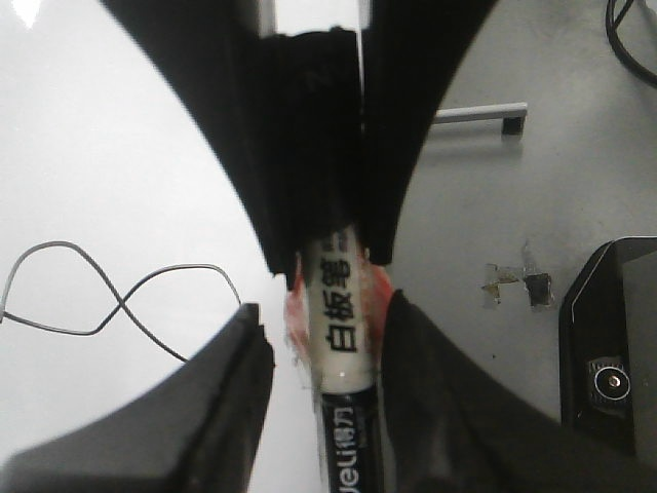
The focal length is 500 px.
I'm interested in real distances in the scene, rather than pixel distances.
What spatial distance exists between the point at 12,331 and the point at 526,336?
0.969 m

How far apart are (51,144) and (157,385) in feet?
0.979

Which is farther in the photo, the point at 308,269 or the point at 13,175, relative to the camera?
the point at 13,175

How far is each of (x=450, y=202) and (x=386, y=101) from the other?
47.53 inches

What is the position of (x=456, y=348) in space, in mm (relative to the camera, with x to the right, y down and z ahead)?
(25, 25, 99)

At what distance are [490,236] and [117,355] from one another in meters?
0.997

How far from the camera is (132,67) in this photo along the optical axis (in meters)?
0.367

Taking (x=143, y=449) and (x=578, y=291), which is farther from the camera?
(x=578, y=291)

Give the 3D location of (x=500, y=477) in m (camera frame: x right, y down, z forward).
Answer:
(0.021, 0.031, 0.061)

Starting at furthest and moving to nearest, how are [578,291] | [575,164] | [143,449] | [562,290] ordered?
[575,164]
[562,290]
[578,291]
[143,449]

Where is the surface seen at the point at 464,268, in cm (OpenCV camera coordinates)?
(31.2, 10.4, 116.6)

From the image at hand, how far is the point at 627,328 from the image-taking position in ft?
2.657

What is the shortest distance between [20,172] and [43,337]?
0.336 feet

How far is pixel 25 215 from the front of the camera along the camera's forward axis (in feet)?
1.022

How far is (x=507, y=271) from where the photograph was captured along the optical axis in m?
1.129

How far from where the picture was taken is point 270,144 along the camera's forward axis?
0.311 ft

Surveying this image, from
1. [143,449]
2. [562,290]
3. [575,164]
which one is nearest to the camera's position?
[143,449]

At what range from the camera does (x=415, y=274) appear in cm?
120.1

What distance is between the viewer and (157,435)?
0.065 metres

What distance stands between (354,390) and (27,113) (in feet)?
1.004

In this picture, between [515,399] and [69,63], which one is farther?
[69,63]

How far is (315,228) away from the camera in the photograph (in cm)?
10.8

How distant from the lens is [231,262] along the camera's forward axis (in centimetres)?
38.8
